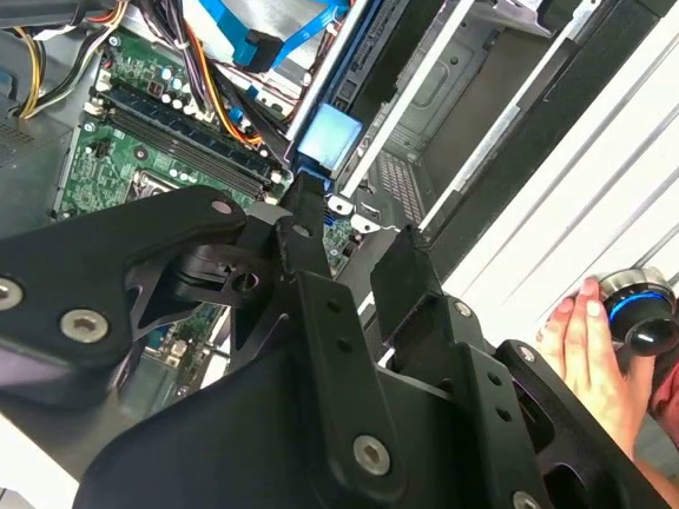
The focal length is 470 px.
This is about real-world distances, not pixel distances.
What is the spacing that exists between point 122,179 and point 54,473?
1.219ft

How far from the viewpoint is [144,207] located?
9.6cm

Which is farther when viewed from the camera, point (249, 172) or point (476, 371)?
point (249, 172)

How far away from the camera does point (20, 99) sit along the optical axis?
1.196 ft

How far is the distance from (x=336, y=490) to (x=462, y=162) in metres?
0.250

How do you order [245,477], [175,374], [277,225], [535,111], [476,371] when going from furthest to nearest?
[175,374] > [535,111] > [277,225] > [476,371] > [245,477]

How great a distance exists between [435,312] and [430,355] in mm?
15

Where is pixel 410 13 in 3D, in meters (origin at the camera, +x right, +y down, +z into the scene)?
(0.031, -0.104, 0.200)

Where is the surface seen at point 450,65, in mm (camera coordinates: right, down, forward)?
(83, -142, 349)

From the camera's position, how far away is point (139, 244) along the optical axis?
0.086 meters

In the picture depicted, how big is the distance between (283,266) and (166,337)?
38.7cm

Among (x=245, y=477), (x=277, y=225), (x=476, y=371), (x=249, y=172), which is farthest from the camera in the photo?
(x=249, y=172)

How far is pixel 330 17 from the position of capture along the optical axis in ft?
0.889

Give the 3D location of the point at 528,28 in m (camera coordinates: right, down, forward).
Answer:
(0.089, -0.106, 0.220)

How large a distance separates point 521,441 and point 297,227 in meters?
0.071

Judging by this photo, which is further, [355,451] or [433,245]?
[433,245]

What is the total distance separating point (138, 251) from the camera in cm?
8.4

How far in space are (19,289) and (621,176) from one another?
43.7cm

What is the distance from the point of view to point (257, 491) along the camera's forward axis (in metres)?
0.061

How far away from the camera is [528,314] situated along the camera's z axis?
467 mm

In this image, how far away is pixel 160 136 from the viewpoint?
1.187 feet

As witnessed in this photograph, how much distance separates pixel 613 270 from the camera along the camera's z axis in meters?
0.438

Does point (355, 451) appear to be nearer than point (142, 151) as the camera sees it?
Yes
